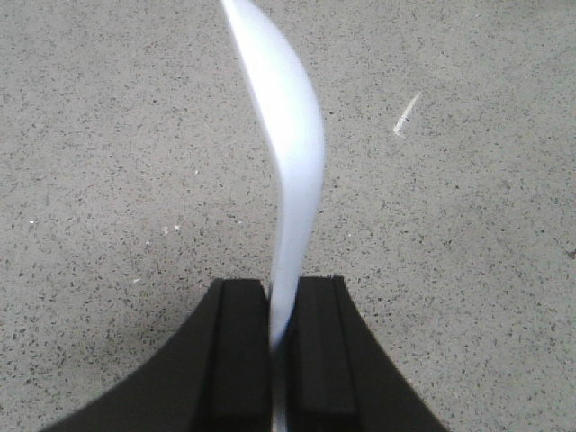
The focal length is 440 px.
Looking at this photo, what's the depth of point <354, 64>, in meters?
The camera is 0.404 meters from point <354, 64>.
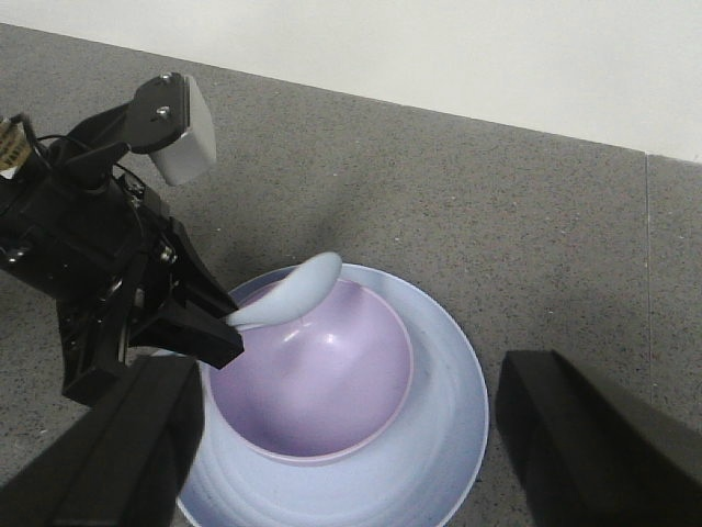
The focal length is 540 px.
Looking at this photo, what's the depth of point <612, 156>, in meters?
The camera is 0.584 meters from point <612, 156>.
